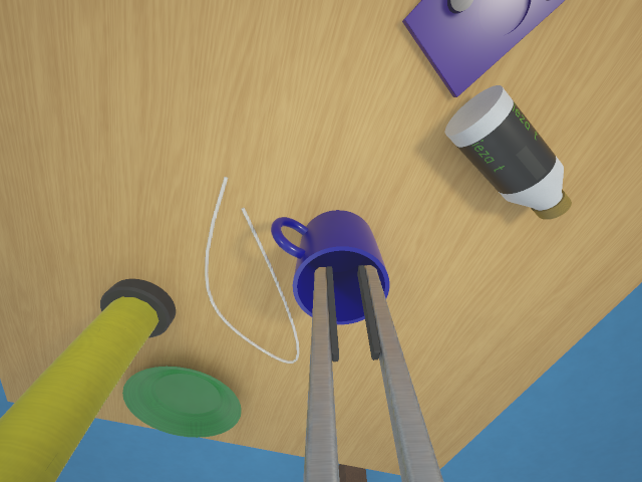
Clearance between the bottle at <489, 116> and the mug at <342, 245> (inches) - 5 inches
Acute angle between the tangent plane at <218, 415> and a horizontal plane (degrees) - 24 deg
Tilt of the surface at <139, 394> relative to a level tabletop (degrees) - 27 deg
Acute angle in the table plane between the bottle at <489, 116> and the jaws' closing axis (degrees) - 42 deg
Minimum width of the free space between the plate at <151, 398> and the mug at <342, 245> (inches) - 10 inches
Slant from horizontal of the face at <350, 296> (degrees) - 90 deg
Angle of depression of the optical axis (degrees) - 62 deg
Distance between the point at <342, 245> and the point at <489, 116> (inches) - 6 inches
